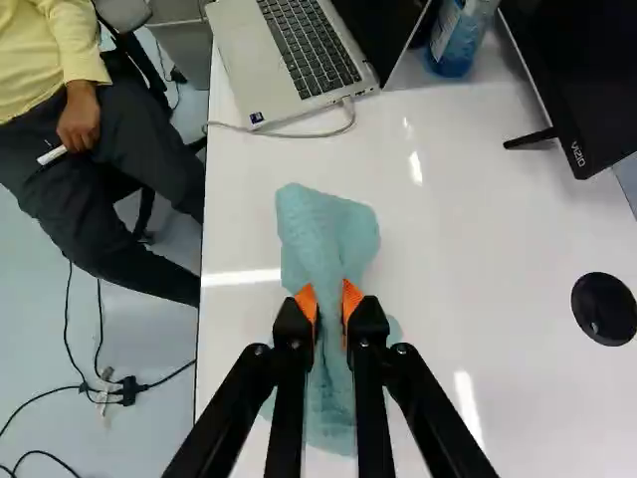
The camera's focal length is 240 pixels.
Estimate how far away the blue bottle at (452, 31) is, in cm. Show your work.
True size ≈ 7.4 cm
Opposite edges: (434, 24), (481, 42)
Size in pixels = √((481 - 434)² + (42 - 24)²) = 50 px
Depth = focal length · true size / size in pixels = 240 · 7.4 / 50 = 35.5 cm
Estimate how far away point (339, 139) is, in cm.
35.8
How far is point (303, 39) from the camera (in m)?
0.40
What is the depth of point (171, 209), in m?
1.21
